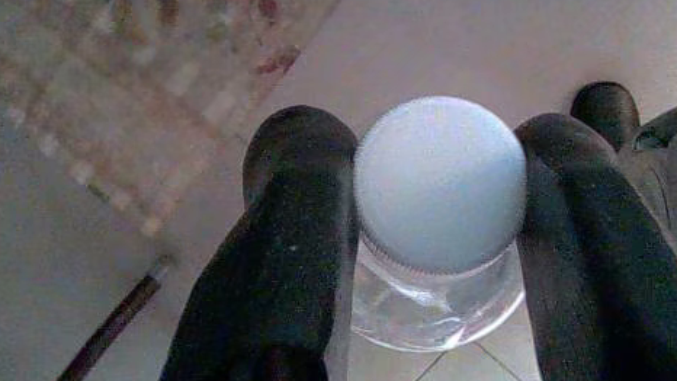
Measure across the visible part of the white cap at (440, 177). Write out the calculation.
Real size ~ 2.5 cm
Endpoints: (440, 96), (440, 272)
Apparent size = 272 - 96 = 176 px
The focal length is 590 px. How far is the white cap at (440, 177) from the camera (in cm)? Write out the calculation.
Depth = focal length * real size / apparent size = 590 * 2.5 / 176 = 8.4 cm
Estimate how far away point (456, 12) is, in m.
0.63
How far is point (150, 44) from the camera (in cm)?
68.4
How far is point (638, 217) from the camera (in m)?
0.07
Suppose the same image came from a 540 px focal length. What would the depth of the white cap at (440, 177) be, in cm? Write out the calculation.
Depth = focal length * real size / apparent size = 540 * 2.5 / 176 = 7.7 cm
